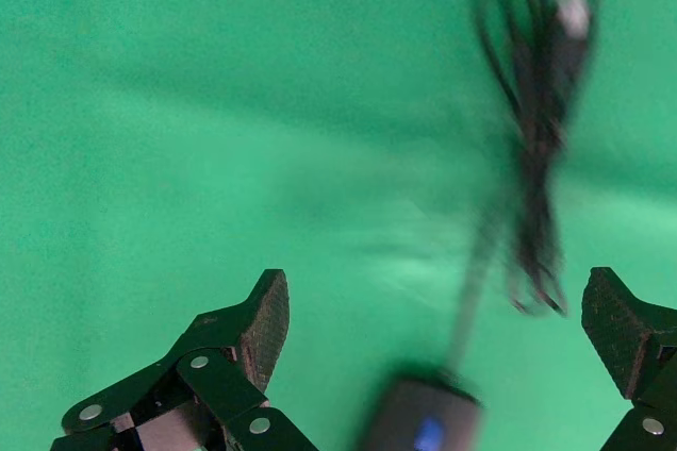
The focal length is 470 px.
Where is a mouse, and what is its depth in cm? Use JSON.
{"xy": [423, 426], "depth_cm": 24.2}
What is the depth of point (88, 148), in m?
0.184
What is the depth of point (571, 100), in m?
0.209
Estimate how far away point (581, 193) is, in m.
0.221
